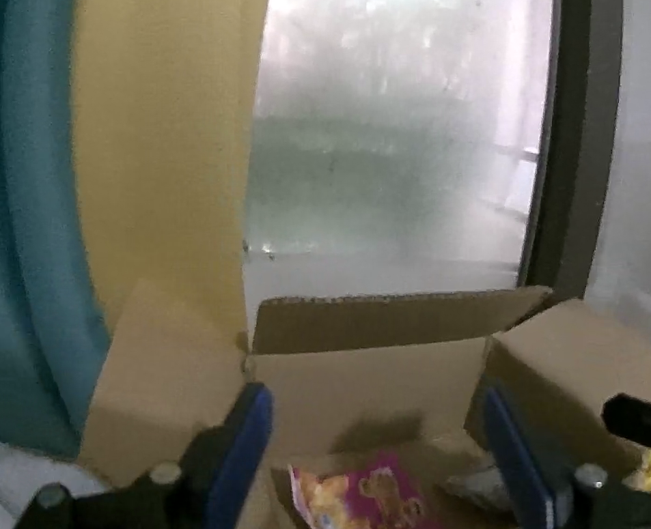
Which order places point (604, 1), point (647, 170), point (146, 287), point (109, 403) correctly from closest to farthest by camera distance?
point (109, 403) → point (146, 287) → point (604, 1) → point (647, 170)

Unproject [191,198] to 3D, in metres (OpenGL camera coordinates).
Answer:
(-0.089, 0.044, -0.267)

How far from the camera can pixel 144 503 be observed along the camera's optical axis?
65 millimetres

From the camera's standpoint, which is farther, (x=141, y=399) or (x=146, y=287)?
(x=146, y=287)

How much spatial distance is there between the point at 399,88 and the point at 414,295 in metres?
0.20

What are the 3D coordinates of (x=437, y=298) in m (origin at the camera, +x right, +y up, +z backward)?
(0.079, -0.024, -0.290)

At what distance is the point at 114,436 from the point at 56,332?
135mm

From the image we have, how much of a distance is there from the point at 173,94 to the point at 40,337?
0.597 ft

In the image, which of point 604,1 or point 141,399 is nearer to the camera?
point 141,399

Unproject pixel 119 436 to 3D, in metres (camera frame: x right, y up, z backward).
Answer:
(-0.087, -0.068, -0.147)

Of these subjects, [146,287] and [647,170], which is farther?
[647,170]

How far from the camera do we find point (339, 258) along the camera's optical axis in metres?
0.41

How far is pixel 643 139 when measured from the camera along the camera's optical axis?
38.1cm

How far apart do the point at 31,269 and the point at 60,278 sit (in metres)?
0.02

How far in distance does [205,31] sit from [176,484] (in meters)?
0.24

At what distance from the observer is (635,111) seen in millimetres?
369

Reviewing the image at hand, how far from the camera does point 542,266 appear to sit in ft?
1.47

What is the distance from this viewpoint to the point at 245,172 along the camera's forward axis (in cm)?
27.2

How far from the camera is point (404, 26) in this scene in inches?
13.42

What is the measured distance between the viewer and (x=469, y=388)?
0.40 m

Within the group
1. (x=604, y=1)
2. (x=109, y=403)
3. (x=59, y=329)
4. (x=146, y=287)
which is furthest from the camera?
(x=604, y=1)

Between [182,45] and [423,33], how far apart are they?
0.769ft

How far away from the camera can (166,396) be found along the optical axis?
0.19 meters
